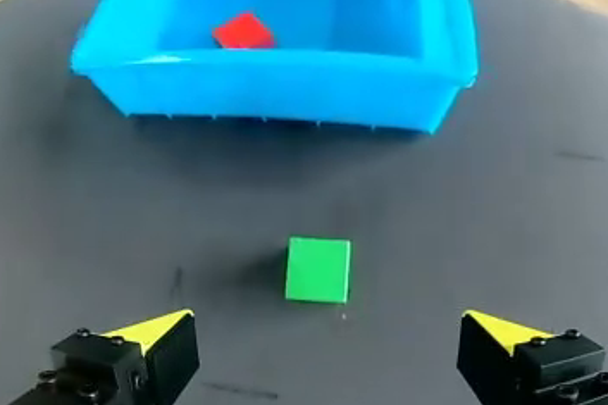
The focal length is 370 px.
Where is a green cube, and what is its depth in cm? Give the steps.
Pixel: (317, 269)
Endpoints: (285, 269), (351, 272)
Apparent size = √((351 - 285)² + (272 - 269)²) = 66 px
True size ≈ 3.1 cm
Depth = focal length · true size / apparent size = 370 · 3.1 / 66 = 17.4 cm
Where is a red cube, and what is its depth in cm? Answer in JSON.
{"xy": [241, 30], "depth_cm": 21.3}
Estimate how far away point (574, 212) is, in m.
0.212
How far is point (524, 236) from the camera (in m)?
0.206
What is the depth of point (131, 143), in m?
0.222
